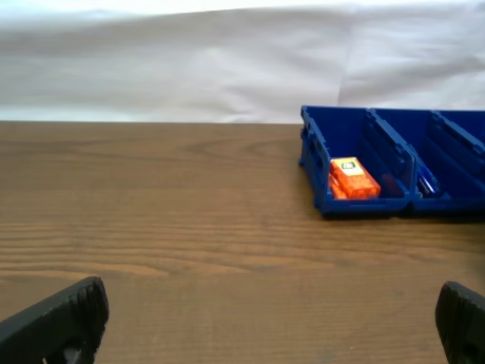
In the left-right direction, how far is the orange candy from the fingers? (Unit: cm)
8.3 centimeters right
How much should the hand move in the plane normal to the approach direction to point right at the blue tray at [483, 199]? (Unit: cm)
23.3 centimeters right, then 12.5 centimeters down
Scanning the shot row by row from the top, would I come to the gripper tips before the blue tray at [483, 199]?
no
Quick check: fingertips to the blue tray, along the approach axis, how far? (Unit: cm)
around 28.0 centimeters
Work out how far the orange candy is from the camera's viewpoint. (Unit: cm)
around 39.1 centimeters
